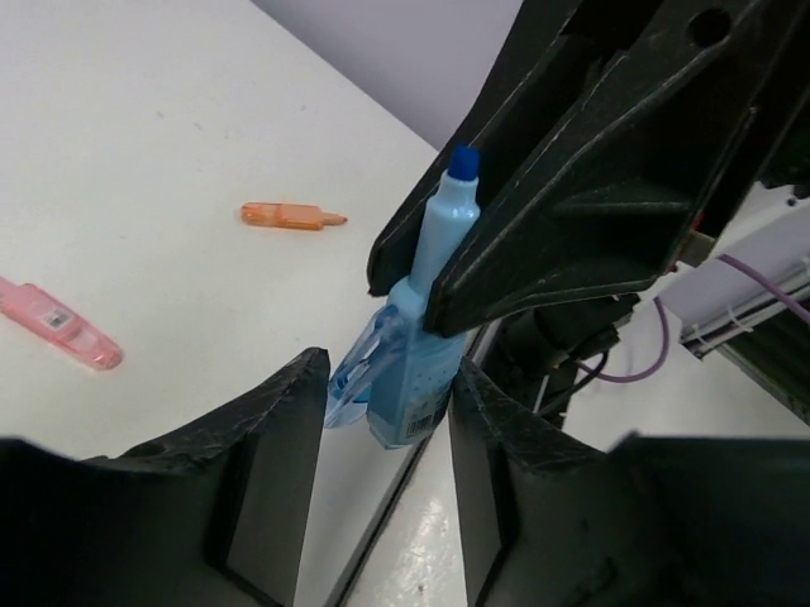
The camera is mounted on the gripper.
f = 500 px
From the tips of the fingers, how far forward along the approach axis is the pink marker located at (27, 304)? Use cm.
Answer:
Roughly 13.2 centimeters ahead of the tips.
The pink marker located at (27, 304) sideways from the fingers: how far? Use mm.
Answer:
255 millimeters left or so.
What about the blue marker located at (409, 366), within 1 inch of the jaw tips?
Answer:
no
